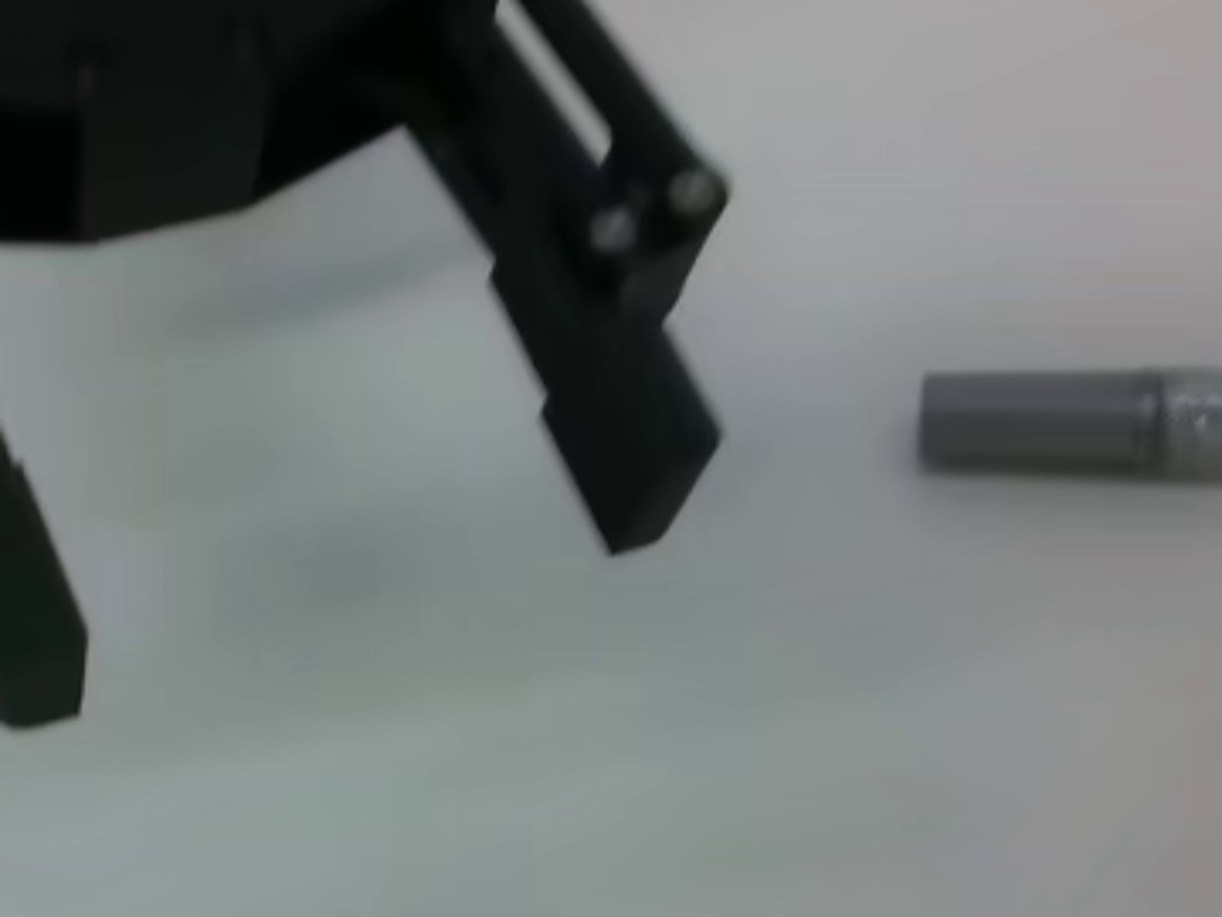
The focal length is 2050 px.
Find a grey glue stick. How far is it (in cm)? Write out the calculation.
Pixel: (1165, 419)
Opposite edges: (1158, 481), (1160, 372)
Apparent size = sqrt((1160 - 1158)**2 + (481 - 372)**2) = 109 px
Actual size ~ 1.5 cm
Depth = focal length * actual size / apparent size = 2050 * 1.5 / 109 = 28.2 cm
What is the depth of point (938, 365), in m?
0.313
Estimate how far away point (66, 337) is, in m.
0.352
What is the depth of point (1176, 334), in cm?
30.7
